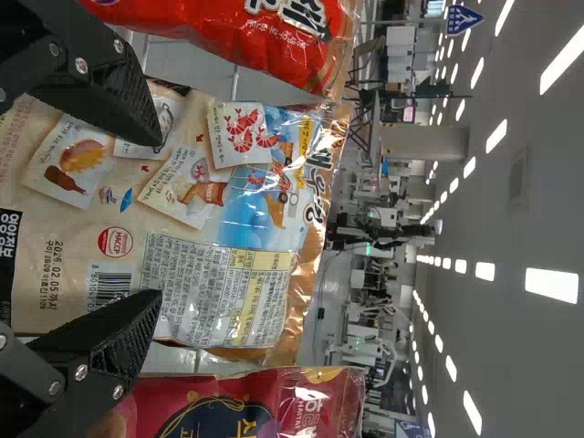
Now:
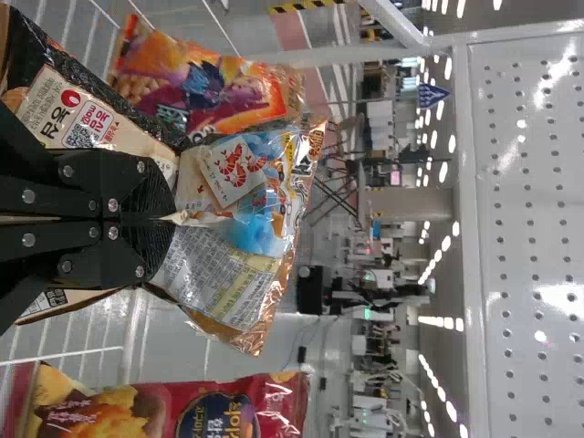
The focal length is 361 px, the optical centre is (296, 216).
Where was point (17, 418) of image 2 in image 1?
out of view
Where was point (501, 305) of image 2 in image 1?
out of view
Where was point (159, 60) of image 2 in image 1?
out of view
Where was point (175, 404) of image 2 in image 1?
[146, 423]
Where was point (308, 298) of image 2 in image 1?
hidden
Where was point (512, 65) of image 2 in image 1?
out of view
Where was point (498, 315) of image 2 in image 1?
out of view
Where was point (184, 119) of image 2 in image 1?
out of view
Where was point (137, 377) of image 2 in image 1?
hidden
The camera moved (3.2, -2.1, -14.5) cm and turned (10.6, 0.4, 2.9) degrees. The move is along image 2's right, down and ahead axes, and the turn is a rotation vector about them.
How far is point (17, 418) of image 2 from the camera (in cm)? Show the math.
In image 1: out of view, so can't triangulate
Depth by eye ≈ 27.8 cm
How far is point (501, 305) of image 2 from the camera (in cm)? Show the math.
In image 1: out of view, so can't triangulate
Depth by eye ≈ 30.2 cm
